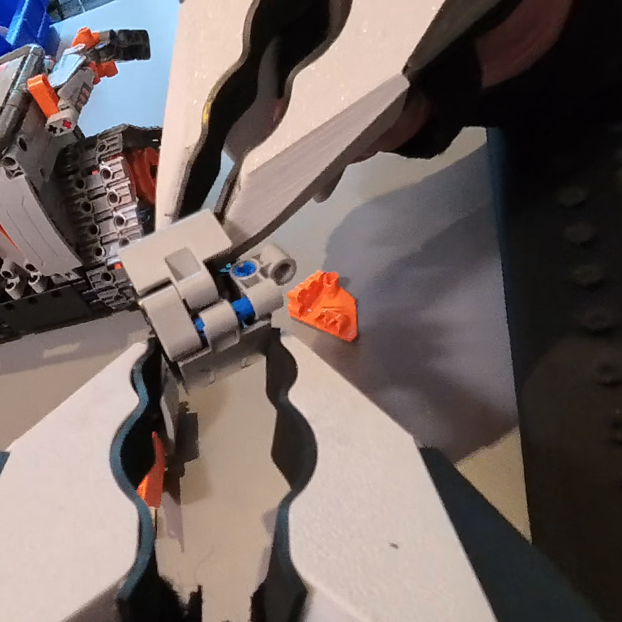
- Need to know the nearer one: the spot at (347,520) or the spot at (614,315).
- The spot at (347,520)
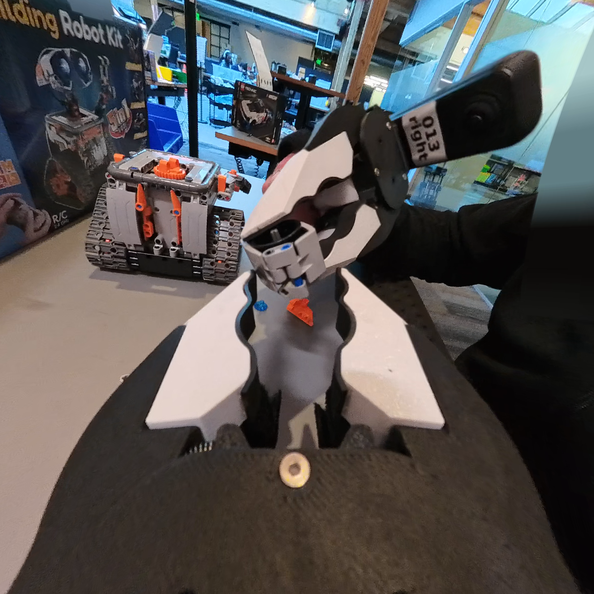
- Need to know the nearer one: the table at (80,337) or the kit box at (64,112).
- The table
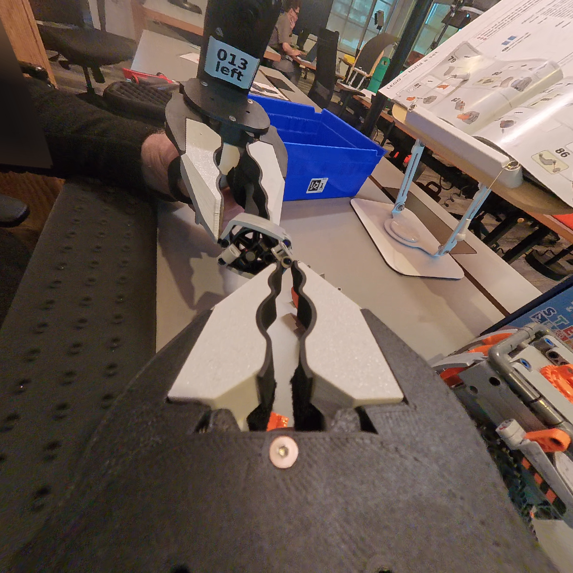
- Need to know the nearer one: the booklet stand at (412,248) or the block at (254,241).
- The block
